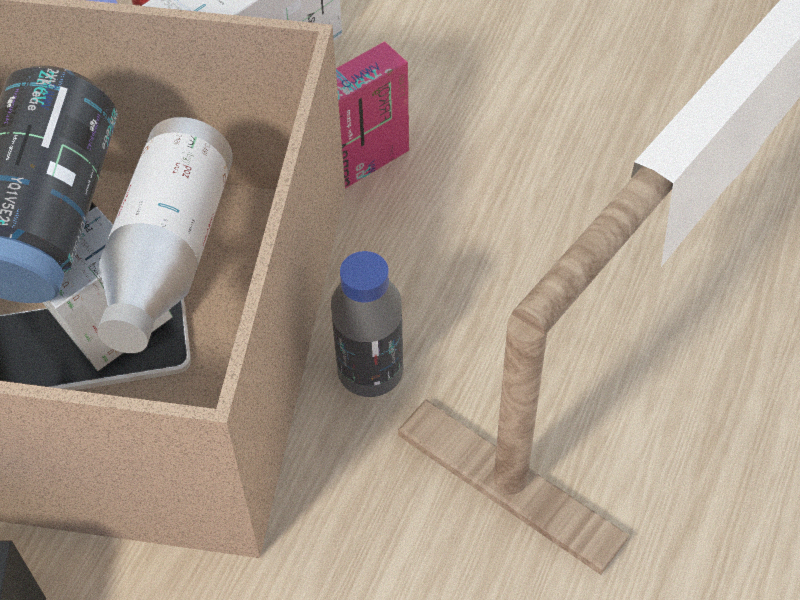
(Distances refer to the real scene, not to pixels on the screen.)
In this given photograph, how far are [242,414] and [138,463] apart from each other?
0.070 m

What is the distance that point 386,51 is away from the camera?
953 mm

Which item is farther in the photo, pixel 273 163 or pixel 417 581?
pixel 273 163

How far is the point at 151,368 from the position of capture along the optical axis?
902 mm

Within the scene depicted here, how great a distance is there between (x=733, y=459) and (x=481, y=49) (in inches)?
16.07

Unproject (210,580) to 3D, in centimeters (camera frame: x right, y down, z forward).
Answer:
(-11.8, 17.4, 82.5)

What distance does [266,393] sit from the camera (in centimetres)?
79.1

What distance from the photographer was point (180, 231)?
0.805 m

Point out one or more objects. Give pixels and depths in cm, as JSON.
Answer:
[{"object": "box", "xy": [373, 111], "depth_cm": 96.1}]

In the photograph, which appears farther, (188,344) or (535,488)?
(188,344)

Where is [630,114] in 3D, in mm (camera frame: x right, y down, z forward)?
(181, -146, 1044)

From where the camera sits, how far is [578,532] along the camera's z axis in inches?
32.55

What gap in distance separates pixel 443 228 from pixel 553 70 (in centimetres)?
18.5

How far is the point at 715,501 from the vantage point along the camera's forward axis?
85.1 centimetres

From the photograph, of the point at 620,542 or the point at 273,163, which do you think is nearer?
the point at 620,542

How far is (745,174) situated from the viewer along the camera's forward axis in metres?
1.007

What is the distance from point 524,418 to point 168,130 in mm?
297

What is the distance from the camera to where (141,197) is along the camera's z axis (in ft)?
2.673
